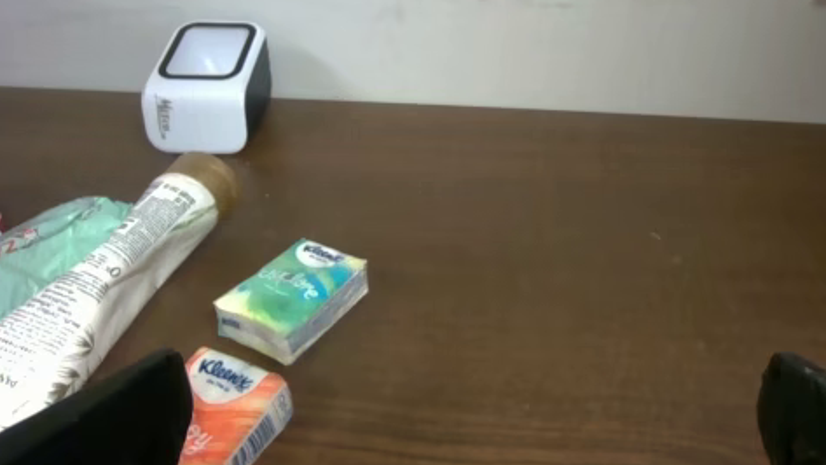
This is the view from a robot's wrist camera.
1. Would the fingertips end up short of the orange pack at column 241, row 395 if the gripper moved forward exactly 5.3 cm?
Yes.
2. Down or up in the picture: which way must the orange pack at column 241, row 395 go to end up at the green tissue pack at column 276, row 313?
up
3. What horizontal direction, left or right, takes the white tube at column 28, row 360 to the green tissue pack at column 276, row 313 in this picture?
right
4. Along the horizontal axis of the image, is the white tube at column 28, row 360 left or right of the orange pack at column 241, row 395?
left
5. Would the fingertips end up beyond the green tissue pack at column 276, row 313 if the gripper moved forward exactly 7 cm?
No.
